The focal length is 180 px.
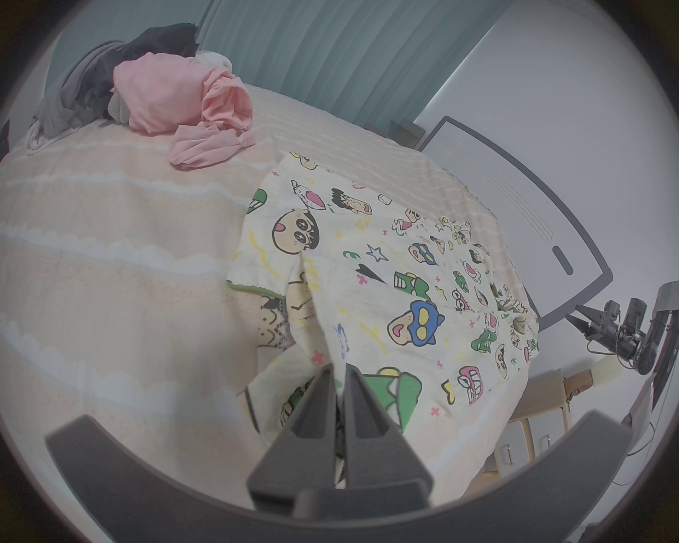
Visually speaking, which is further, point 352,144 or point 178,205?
point 352,144

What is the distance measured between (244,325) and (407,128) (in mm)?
1806

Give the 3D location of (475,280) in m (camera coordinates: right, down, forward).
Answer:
(0.283, 0.018, 0.326)

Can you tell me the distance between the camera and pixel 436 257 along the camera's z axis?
0.880 ft

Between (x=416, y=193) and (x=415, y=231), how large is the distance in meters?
0.30

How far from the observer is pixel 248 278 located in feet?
0.35

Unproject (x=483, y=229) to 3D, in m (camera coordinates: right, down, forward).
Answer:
(0.521, -0.150, 0.542)

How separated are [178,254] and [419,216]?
35.0 cm

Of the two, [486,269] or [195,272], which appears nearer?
[195,272]

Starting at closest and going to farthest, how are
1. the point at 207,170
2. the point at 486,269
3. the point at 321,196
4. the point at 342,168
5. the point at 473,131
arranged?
the point at 207,170 < the point at 321,196 < the point at 342,168 < the point at 486,269 < the point at 473,131

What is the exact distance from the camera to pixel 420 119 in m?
1.23

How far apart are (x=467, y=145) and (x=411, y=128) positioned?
55.3 cm

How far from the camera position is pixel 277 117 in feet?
1.22

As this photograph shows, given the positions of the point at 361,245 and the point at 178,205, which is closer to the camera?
the point at 178,205

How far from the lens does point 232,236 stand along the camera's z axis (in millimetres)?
121

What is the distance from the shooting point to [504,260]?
20.57 inches

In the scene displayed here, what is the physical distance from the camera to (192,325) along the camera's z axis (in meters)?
0.08

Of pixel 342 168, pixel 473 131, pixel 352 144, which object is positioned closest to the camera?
pixel 342 168

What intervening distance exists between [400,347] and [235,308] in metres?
0.11

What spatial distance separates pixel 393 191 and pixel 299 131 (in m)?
0.26

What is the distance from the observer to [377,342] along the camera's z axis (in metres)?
0.11

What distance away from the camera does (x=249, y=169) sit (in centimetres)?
17.9

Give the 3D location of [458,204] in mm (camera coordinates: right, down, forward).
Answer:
(464, -262, 609)
